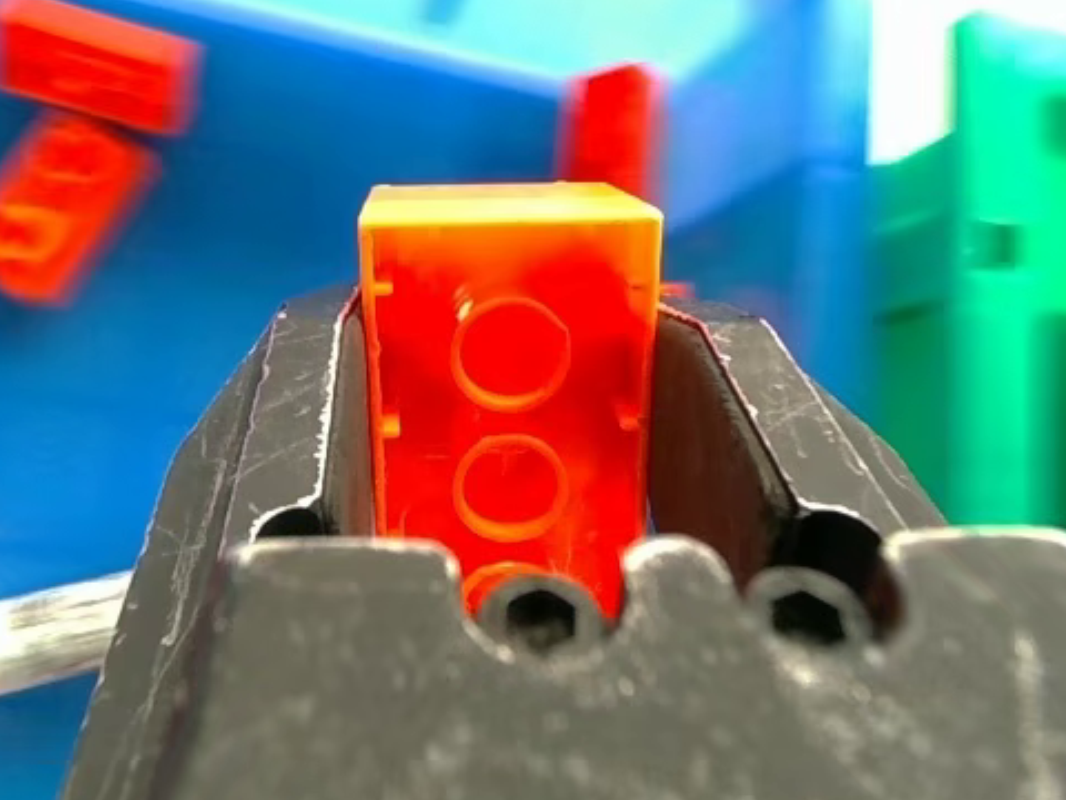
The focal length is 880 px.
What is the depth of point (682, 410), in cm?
8.5
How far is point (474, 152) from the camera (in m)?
0.201
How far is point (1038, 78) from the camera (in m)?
0.130
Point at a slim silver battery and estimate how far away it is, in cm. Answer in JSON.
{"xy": [14, 643], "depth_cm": 14.2}
